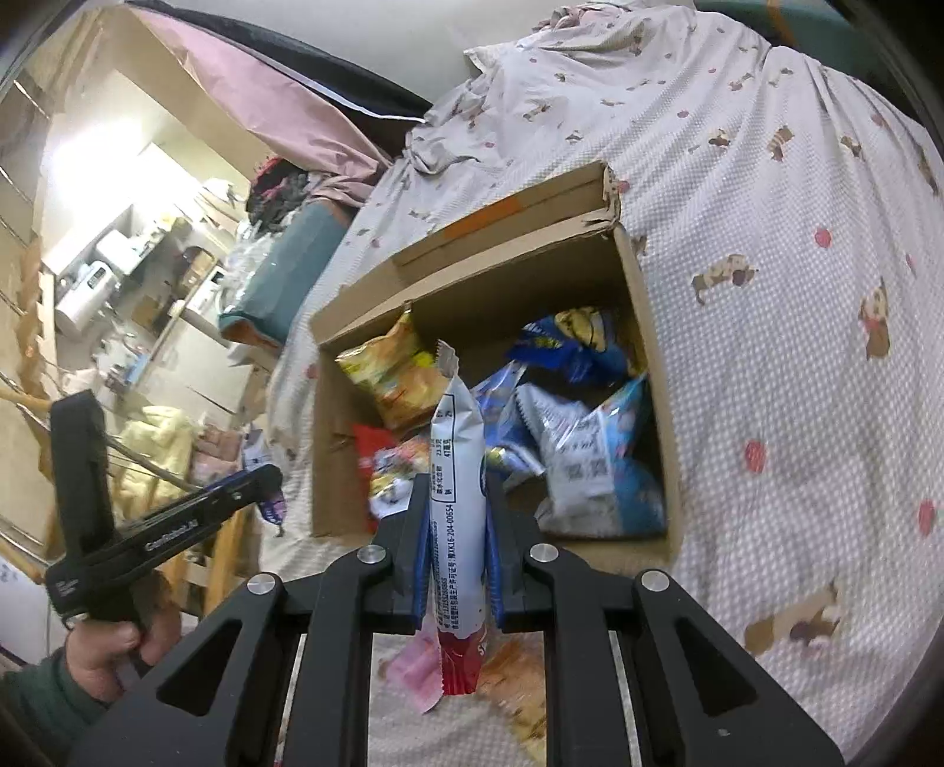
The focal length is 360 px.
how wide the blue snack bag @ (575, 342) is, in inches? Just the number. 2
